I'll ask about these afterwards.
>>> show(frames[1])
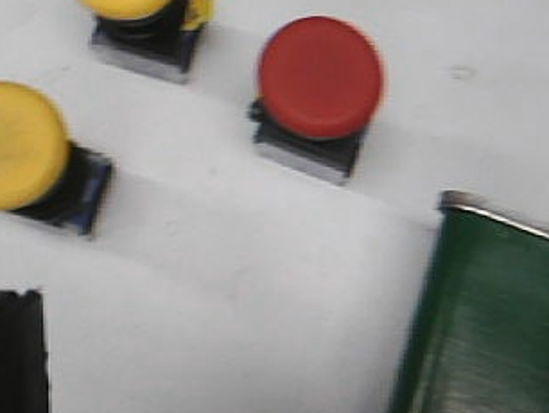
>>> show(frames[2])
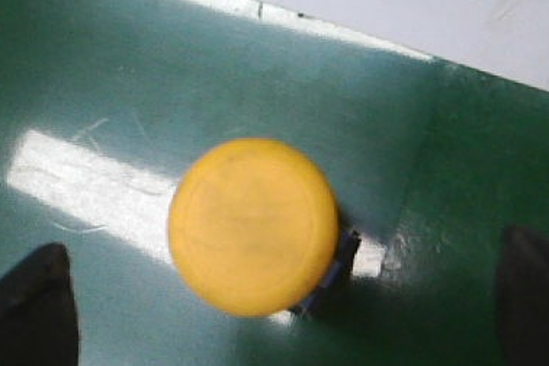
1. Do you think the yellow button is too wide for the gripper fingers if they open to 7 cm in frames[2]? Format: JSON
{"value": false}
